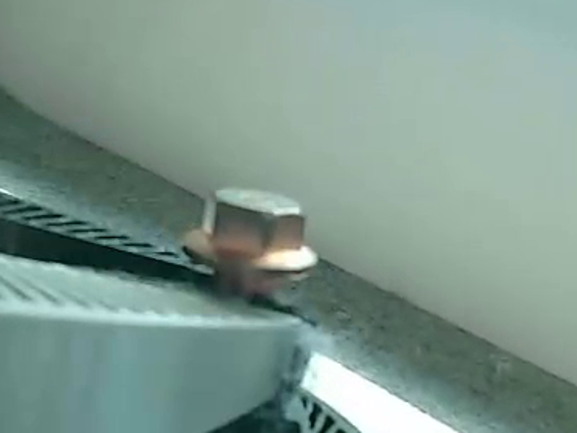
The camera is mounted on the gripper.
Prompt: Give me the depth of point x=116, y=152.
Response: 0.644 meters

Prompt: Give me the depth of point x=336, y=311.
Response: 0.471 meters

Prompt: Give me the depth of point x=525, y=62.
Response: 0.445 meters

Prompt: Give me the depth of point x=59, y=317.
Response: 0.059 meters

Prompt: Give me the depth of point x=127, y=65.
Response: 0.617 meters

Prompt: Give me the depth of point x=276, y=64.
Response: 0.539 meters

